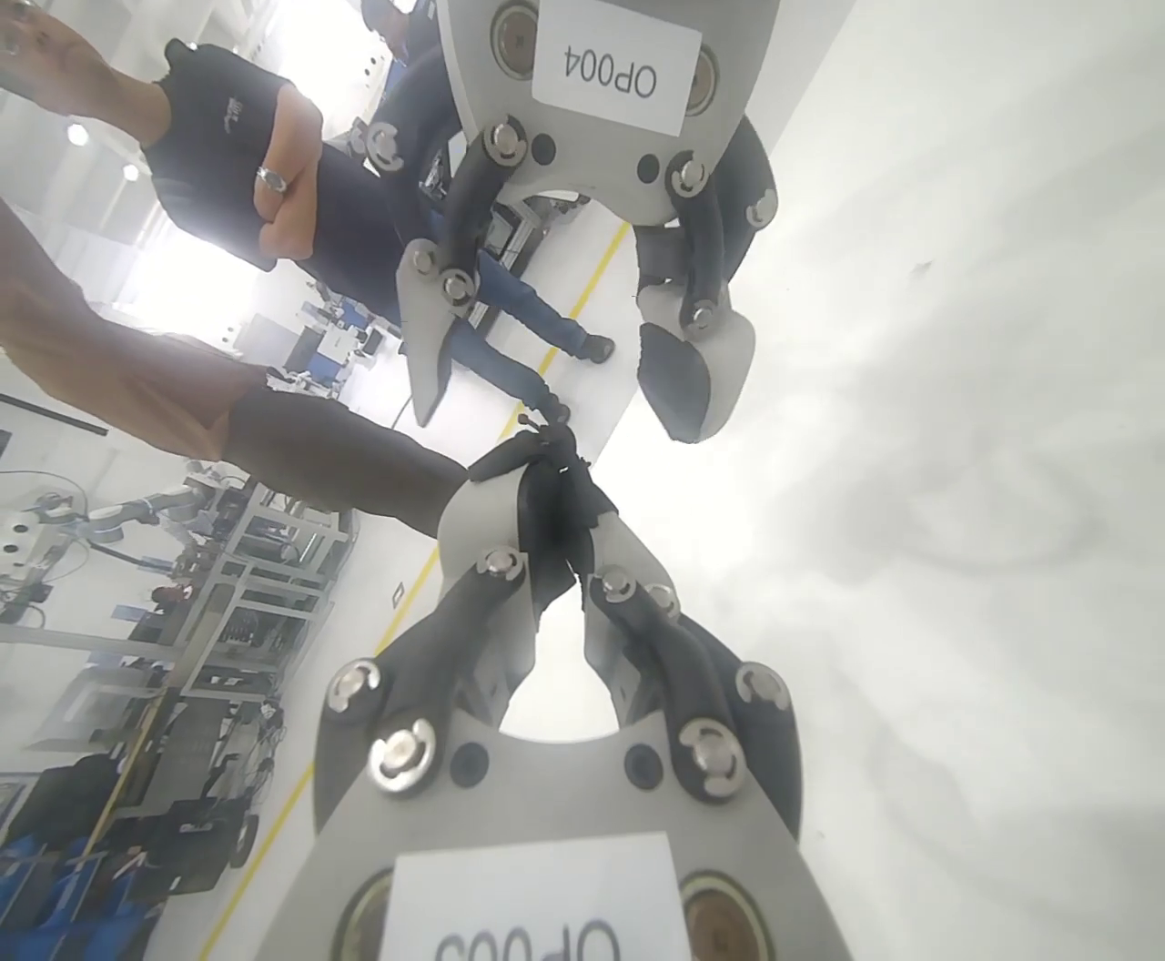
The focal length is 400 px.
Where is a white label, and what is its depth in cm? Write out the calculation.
Pixel: (608, 61)
Edge pixels: (536, 42), (692, 82)
Apparent size = √((692 - 536)² + (82 - 42)²) = 161 px
Actual size ≈ 3.5 cm
Depth = focal length · actual size / apparent size = 400 · 3.5 / 161 = 8.7 cm
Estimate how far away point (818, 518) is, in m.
0.225
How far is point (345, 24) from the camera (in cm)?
377.2
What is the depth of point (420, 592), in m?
2.172
